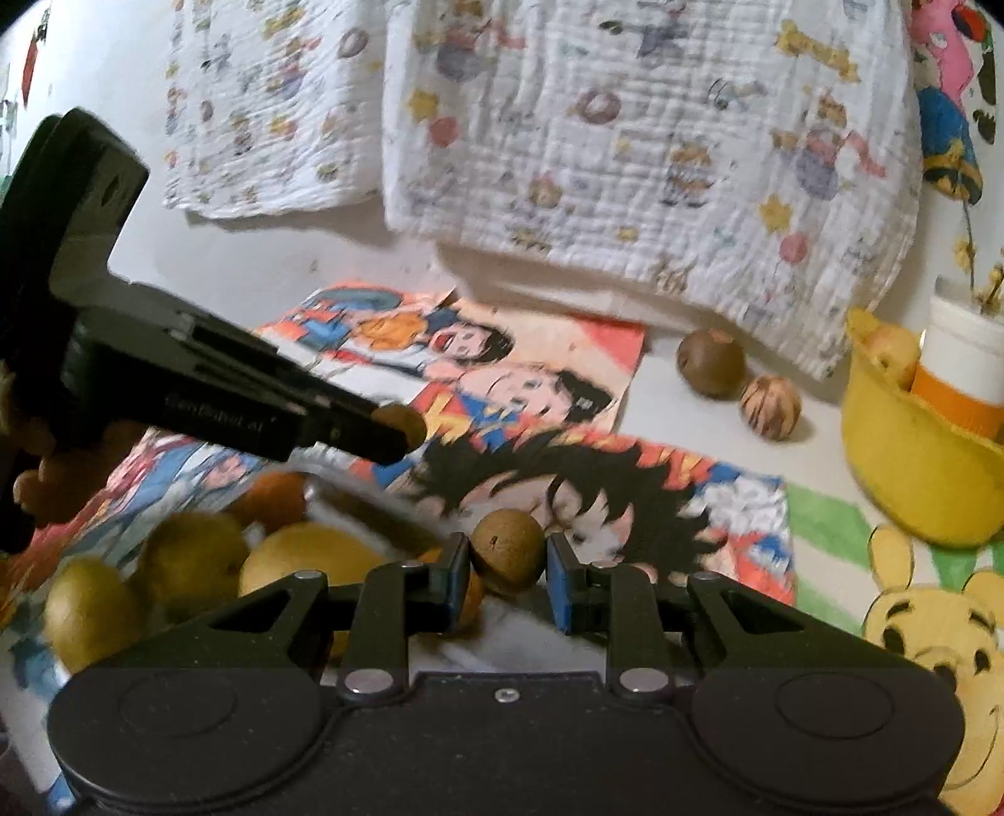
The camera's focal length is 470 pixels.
The similar small brown fruit @ [507, 550] has a width of 2 centimetres.
A string stretched from the yellow bowl @ [910, 465] to the similar small brown fruit @ [507, 550] would measure 26 centimetres.
The yellow bowl and the striped fruit @ [770, 407] differ in depth, and the closer of them is the yellow bowl.
In this image, the depth of the similar small brown fruit @ [507, 550] is roughly 13 centimetres.
